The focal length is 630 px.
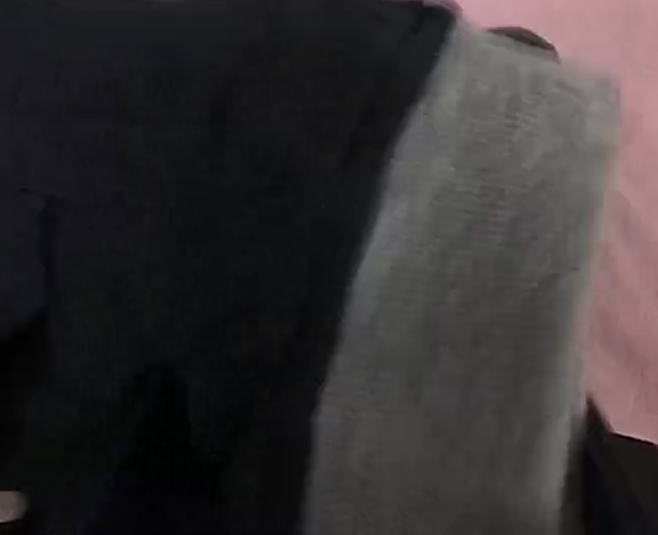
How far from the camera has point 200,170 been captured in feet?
0.423

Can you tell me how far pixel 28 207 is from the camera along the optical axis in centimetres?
14.2

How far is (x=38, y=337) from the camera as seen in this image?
0.133 metres

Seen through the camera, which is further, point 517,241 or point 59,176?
point 59,176

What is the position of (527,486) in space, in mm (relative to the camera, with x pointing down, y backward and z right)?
(33, -87, 29)

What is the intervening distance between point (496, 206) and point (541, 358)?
25 millimetres

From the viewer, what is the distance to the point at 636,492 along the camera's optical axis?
0.077m

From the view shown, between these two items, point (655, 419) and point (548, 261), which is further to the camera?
point (655, 419)

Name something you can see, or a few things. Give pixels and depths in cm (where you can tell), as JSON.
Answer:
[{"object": "pants", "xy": [118, 250], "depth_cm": 13.2}, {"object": "grey waistband", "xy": [477, 332]}]

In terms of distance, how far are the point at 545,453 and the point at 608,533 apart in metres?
0.016

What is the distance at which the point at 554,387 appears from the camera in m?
0.089

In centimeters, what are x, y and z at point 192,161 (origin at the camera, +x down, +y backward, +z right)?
(-2.2, -13.0, -2.9)

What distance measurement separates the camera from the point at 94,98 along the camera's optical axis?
14.4cm

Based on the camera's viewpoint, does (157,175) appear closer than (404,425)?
No

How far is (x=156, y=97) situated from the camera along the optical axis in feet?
0.457

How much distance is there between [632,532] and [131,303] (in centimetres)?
10.2

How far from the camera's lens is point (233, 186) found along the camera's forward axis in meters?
0.125

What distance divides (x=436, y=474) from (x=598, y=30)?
12.9cm
